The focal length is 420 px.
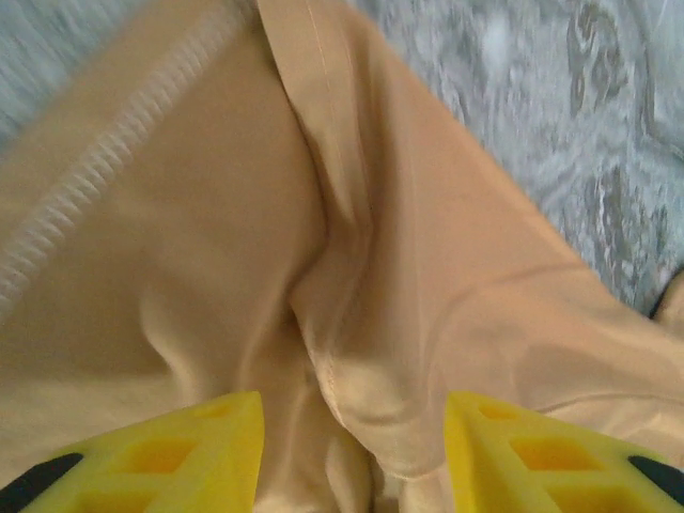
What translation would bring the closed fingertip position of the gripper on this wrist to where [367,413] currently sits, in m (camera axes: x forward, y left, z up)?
(0.018, -0.004, -0.006)

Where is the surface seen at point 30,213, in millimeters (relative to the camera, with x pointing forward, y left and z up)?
(85, 65, 9)

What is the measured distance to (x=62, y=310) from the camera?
0.299 feet

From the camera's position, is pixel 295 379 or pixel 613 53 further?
pixel 613 53

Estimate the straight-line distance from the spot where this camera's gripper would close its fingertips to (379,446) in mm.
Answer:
28

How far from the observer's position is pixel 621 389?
217mm

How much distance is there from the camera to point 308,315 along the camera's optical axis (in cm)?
11.3

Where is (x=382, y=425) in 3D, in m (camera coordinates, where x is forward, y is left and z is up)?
(0.111, -0.009, -0.045)

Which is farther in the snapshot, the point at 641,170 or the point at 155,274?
the point at 641,170

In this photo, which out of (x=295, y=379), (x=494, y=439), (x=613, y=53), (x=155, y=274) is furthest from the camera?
(x=613, y=53)

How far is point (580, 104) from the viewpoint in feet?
0.61

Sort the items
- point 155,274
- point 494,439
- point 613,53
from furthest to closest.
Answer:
point 613,53, point 155,274, point 494,439

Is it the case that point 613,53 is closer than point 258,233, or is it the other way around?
point 258,233

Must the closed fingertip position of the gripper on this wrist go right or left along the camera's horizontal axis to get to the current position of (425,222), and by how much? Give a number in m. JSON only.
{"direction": "right", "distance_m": 0.025}

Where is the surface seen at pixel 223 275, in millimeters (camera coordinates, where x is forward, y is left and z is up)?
(109, 32, -5)

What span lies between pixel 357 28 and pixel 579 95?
0.12 m

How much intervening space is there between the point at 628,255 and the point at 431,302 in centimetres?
15.8

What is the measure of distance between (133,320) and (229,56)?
0.07 m

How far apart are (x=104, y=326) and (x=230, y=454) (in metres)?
0.05

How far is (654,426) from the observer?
0.773 ft

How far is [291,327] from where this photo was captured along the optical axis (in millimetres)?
120

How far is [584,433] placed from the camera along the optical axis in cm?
7.0

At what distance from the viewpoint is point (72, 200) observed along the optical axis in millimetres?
89

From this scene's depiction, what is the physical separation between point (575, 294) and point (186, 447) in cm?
18.4

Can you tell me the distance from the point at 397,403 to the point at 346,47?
0.315 feet

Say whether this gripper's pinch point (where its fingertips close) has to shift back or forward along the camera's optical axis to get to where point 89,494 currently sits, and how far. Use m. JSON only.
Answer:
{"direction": "back", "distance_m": 0.036}

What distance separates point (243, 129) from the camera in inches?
4.18
